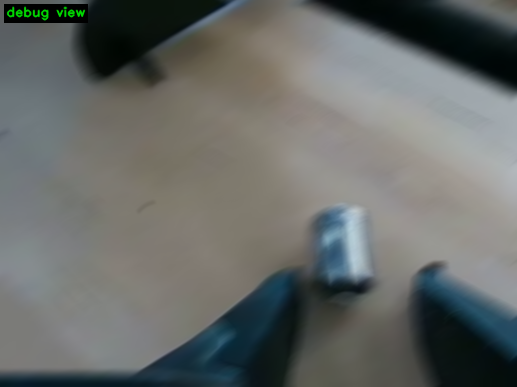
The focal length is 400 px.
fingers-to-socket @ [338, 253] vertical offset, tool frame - up 0.4 inches
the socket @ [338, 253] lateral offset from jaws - left 0.2 inches
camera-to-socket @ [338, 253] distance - 4.1 inches
